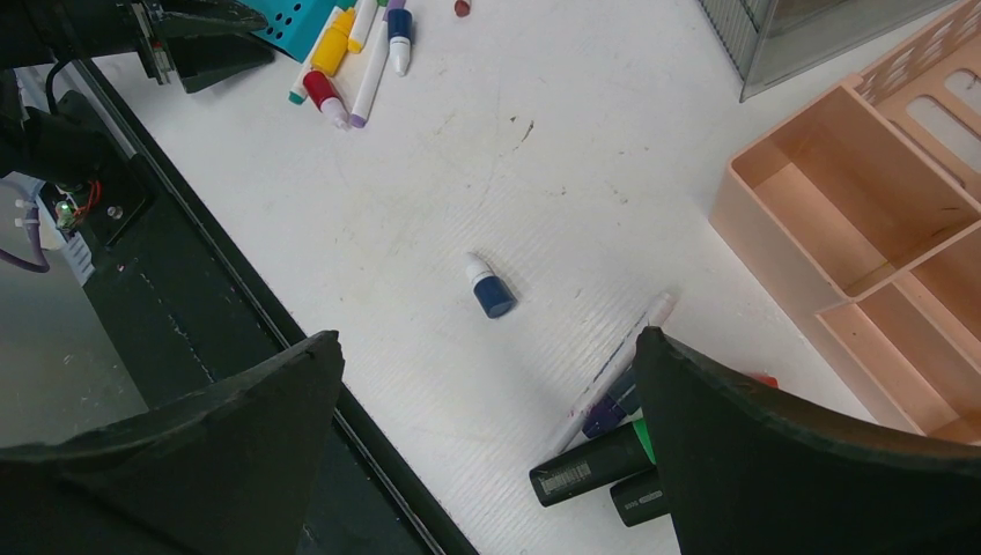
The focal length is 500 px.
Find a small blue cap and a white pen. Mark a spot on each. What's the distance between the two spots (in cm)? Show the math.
Small blue cap: pixel (495, 297), depth ≈ 33.2 cm
White pen: pixel (574, 413), depth ≈ 31.6 cm
Difference in the image plane ≈ 8.8 cm
Depth difference = 33.2 - 31.6 = 1.6 cm
Distance = √(difference in the image plane² + depth difference²) = √(8.8² + 1.6²) = 8.9 cm
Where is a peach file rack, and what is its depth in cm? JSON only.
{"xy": [846, 213], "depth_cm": 29.2}
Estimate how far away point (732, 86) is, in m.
0.331
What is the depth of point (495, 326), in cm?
35.0
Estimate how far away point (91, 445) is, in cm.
6.7
